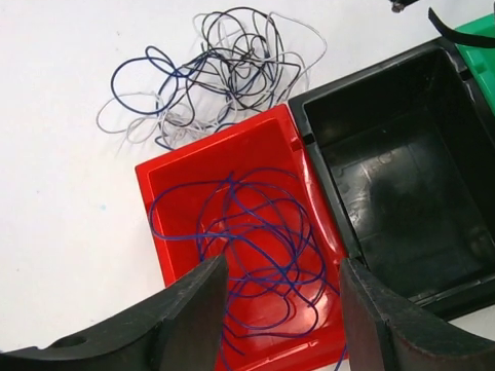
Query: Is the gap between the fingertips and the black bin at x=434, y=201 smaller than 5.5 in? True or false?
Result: false
